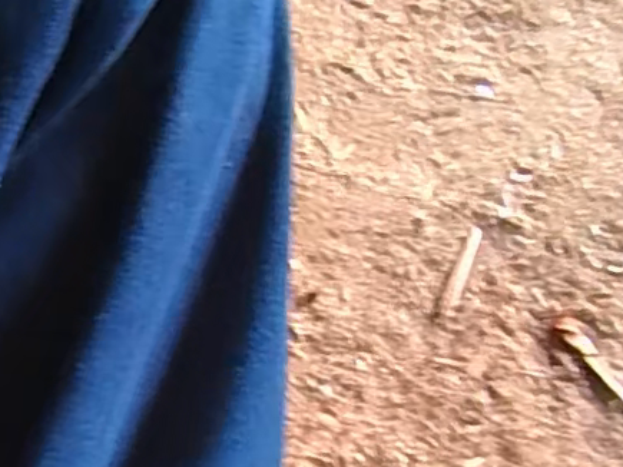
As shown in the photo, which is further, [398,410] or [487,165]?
[487,165]

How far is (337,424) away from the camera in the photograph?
0.568m

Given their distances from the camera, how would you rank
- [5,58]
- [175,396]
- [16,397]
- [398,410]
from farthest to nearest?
[398,410] > [175,396] > [16,397] > [5,58]

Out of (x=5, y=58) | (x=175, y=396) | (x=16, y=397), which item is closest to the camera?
(x=5, y=58)

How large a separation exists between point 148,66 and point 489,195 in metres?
0.541

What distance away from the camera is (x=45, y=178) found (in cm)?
22.1

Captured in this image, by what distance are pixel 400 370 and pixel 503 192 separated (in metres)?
0.212

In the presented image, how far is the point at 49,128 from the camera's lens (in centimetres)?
22.1

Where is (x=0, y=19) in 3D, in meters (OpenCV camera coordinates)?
(-0.076, -0.053, 0.197)

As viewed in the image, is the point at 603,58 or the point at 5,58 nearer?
the point at 5,58

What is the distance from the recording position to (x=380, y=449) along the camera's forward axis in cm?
55.5

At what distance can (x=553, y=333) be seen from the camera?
24.79 inches

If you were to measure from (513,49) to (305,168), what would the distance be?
29.3 centimetres

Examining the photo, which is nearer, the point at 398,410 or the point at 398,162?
the point at 398,410

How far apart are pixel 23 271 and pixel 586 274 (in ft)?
1.776

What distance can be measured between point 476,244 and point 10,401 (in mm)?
514

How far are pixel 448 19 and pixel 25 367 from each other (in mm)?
748

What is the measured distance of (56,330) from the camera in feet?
0.725

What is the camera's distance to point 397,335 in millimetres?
622

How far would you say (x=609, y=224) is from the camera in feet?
2.296

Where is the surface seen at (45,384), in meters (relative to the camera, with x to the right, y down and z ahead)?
(-0.073, 0.042, 0.221)

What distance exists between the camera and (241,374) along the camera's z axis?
27.1 cm

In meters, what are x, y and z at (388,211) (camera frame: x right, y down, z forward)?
(0.067, -0.019, 0.702)
